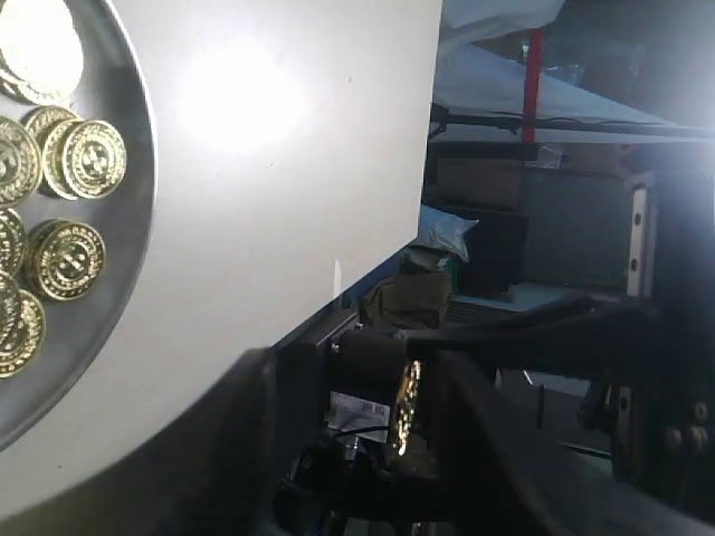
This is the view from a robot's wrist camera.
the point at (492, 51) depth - 181 cm
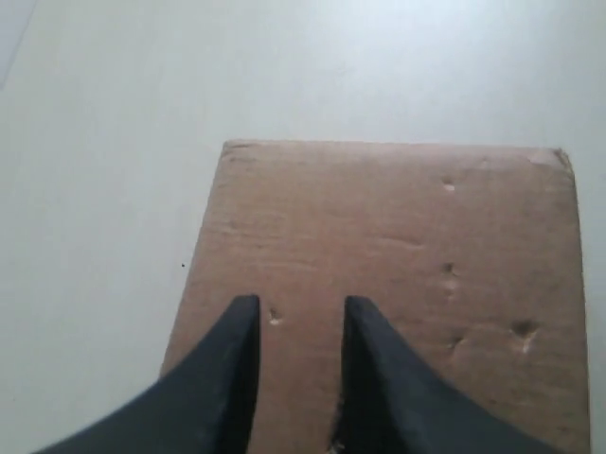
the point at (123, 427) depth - 6 cm
